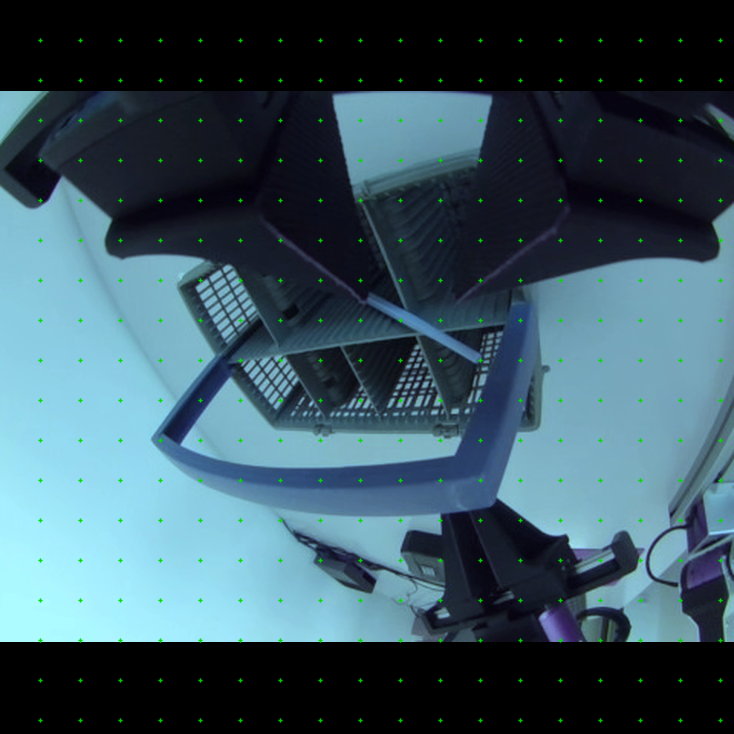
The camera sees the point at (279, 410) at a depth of 29.9 centimeters.
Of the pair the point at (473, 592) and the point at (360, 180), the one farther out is the point at (360, 180).
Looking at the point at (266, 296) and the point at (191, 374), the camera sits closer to the point at (266, 296).
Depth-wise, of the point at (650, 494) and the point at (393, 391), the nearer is the point at (393, 391).
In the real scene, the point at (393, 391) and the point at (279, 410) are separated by 10.8 centimeters, point to point.
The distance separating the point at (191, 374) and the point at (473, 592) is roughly 54.5 centimeters.
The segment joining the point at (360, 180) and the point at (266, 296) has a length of 11.7 centimeters.
